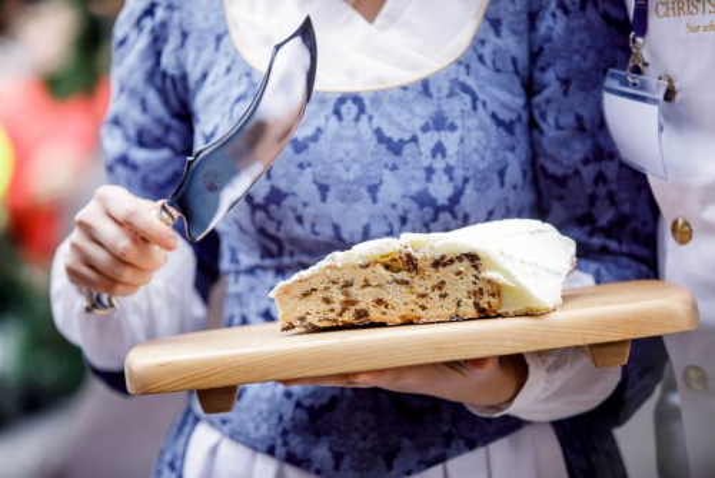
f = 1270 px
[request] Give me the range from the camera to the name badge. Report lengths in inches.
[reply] 37.8
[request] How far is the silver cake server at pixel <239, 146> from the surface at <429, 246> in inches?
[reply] 5.9
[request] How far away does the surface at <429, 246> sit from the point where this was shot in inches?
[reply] 33.8
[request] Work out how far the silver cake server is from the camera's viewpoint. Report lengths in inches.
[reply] 34.9
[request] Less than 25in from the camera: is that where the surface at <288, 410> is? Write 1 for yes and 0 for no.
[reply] 0
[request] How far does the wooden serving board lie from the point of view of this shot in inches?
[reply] 31.4
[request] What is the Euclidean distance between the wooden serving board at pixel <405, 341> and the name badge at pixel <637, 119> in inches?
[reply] 11.4
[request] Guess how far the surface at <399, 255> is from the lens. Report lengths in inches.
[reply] 33.8
